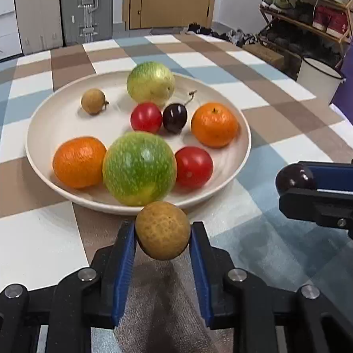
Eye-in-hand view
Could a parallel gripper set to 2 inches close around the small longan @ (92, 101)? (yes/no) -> Yes
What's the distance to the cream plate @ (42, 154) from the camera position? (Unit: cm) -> About 22.8 centimeters
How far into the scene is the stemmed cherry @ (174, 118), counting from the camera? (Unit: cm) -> About 27.1 centimeters
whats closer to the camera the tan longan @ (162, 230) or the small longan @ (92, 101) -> The tan longan
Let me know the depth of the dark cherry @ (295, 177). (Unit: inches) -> About 5.2 inches
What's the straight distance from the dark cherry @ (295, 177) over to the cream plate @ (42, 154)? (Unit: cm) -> About 22.5 centimeters
